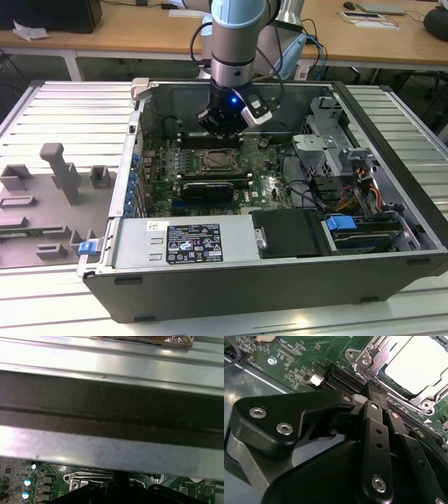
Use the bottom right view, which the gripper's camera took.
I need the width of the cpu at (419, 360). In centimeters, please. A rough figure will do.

4

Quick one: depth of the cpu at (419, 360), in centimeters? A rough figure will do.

14

